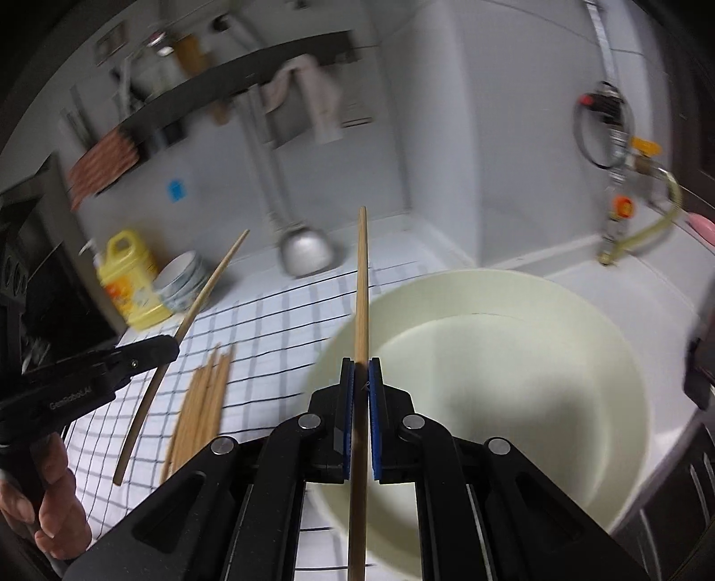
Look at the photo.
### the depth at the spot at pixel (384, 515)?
It's roughly 16.0 centimeters from the lens.

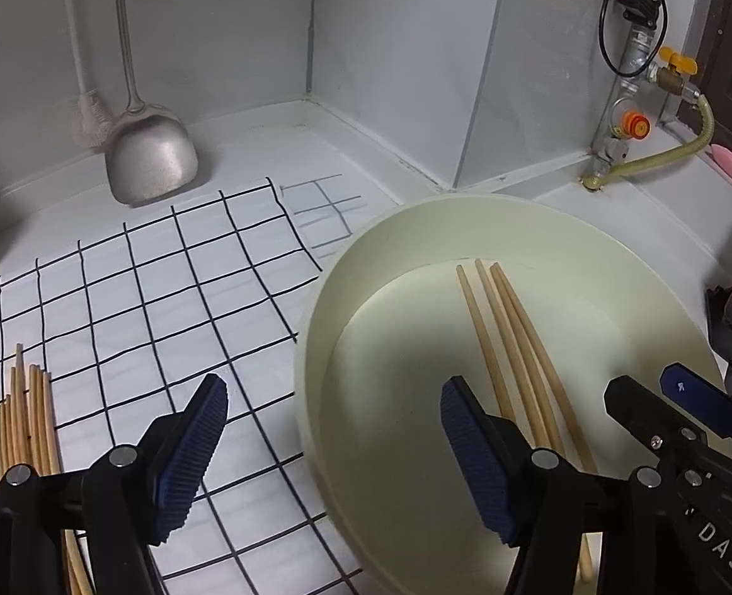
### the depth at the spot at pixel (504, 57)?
It's roughly 25.2 centimeters from the lens.

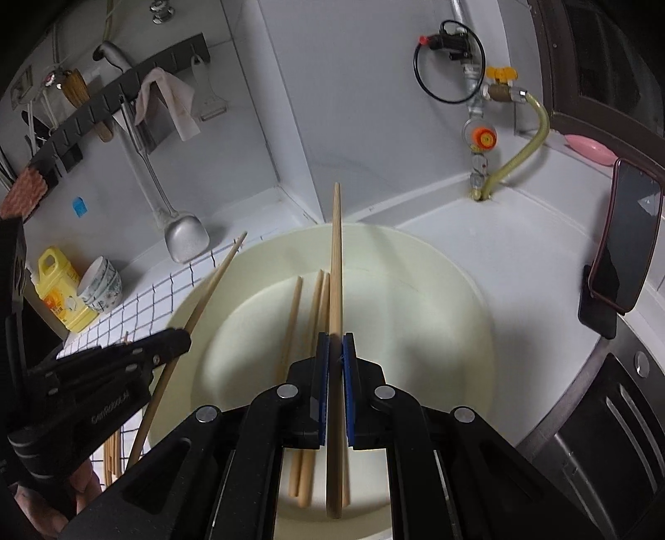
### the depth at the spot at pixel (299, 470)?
It's roughly 14.9 centimeters from the lens.

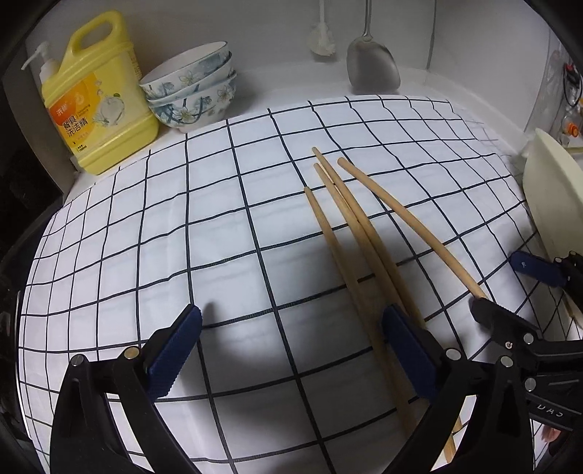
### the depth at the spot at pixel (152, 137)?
It's roughly 23.7 centimeters from the lens.

